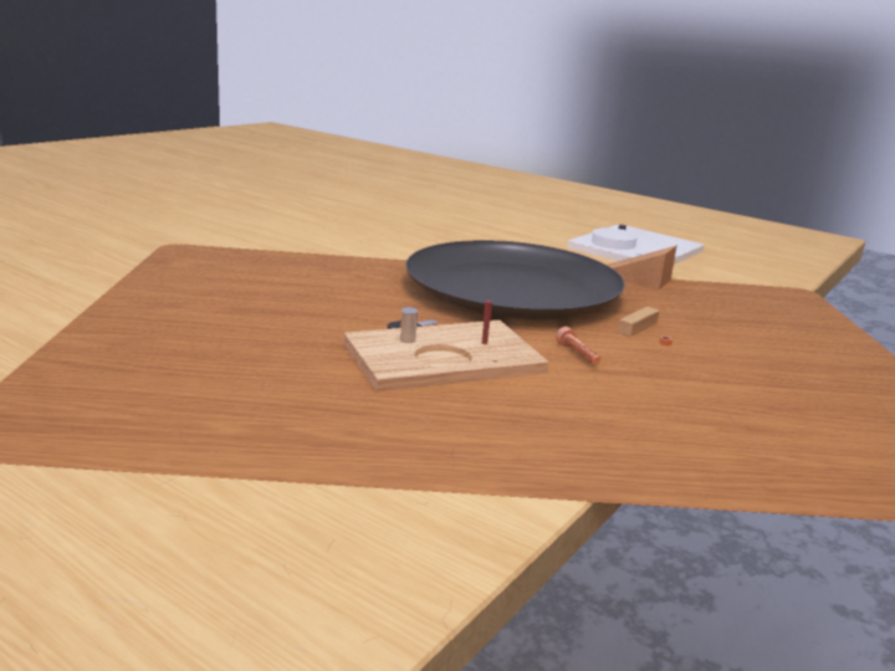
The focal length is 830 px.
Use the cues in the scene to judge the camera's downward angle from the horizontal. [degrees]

22

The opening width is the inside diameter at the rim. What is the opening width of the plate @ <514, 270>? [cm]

20.8

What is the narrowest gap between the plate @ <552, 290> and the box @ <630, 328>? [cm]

2.3

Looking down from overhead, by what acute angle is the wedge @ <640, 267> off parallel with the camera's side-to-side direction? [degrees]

30

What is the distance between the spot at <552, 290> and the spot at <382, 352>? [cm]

24.7

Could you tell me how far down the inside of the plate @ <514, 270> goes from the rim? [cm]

1.8

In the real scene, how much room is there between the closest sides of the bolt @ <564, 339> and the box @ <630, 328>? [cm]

5.4

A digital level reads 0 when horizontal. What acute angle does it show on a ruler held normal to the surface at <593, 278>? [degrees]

62

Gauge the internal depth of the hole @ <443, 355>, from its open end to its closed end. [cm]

0.6

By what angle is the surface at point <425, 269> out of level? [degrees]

28

